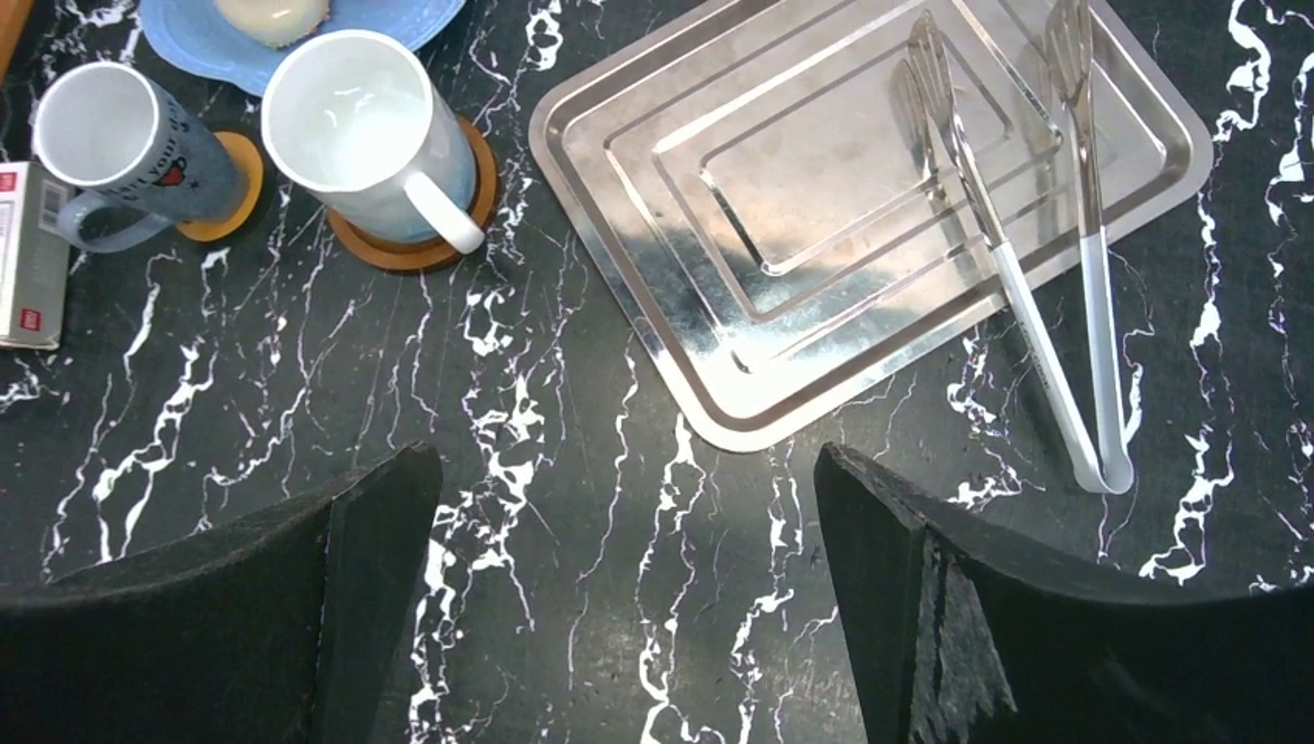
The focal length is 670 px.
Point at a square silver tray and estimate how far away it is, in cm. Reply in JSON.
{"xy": [791, 256], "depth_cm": 40.5}
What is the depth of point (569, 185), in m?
0.42
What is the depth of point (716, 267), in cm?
40.7
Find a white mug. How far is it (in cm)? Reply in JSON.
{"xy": [368, 143], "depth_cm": 33.6}
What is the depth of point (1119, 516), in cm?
37.3
